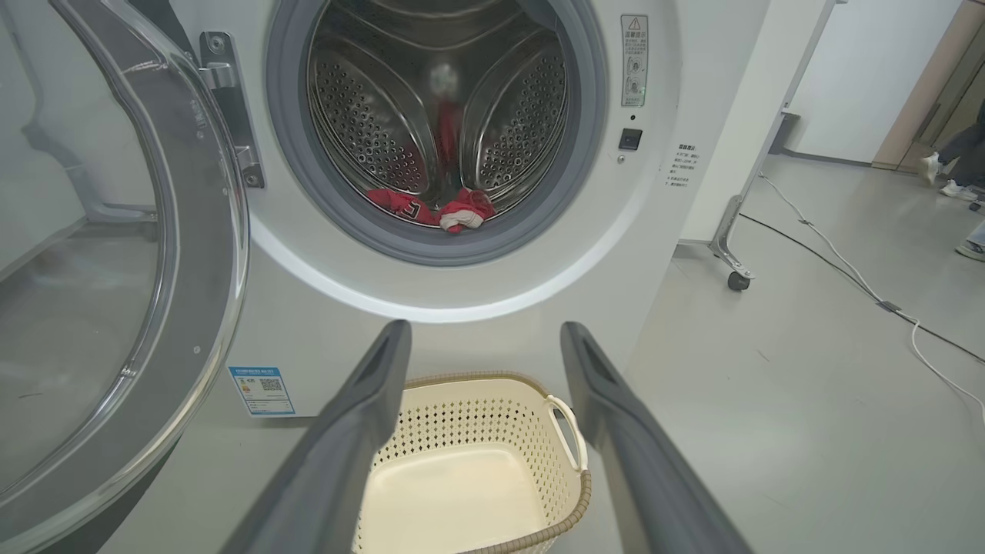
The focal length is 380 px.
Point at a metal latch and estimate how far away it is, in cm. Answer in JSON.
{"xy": [220, 71], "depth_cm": 29.6}
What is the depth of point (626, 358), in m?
0.540
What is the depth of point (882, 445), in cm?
63.3
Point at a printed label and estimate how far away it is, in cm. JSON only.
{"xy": [258, 382], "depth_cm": 48.6}
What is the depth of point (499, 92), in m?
0.618
